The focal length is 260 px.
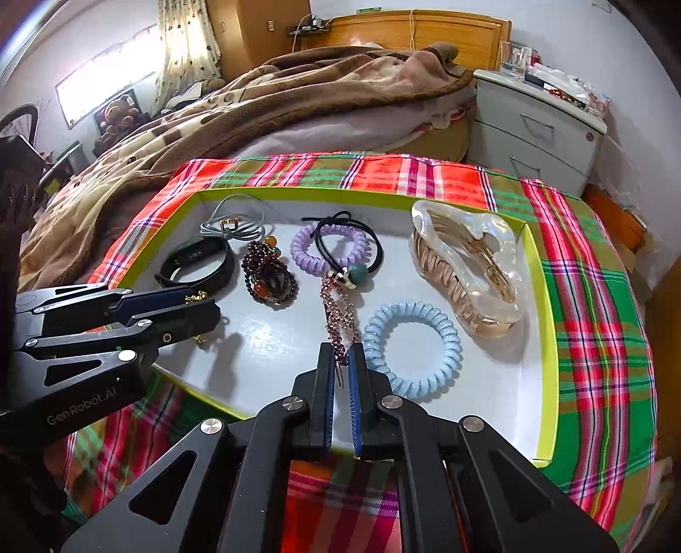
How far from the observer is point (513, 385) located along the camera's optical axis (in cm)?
11.3

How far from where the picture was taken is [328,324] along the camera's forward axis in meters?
0.144

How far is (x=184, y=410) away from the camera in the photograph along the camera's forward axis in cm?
12.5

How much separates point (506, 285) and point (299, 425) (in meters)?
0.122

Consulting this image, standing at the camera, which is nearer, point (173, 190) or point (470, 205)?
point (470, 205)

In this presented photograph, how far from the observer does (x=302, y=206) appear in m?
0.196

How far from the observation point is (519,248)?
150 mm

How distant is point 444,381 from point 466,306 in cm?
4.0

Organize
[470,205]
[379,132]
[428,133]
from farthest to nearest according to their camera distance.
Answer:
[428,133] → [379,132] → [470,205]

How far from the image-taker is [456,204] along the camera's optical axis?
0.154 m

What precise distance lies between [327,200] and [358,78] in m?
0.862

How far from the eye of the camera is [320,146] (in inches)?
17.90

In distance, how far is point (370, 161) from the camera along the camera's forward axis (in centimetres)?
25.7

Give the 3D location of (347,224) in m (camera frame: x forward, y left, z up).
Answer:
(0.184, -0.006, 0.044)

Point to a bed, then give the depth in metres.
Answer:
(264, 98), 0.421 metres

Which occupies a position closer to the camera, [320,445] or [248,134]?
[320,445]

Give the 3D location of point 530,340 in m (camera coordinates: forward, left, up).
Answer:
(0.117, -0.108, -0.031)

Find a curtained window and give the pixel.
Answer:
[107, 85]

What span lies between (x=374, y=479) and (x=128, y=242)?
323 mm
